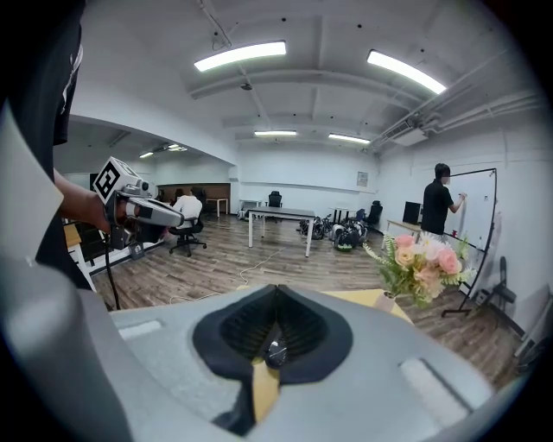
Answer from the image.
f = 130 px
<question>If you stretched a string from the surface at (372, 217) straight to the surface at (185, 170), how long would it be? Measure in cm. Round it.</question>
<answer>838</answer>
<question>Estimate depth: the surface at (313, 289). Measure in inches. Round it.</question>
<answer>58</answer>
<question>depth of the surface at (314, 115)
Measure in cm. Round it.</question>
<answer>293</answer>
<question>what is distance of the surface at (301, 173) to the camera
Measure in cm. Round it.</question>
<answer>479</answer>
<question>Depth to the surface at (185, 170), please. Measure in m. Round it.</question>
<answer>5.25</answer>
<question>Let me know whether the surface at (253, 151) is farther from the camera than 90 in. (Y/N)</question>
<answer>Y</answer>
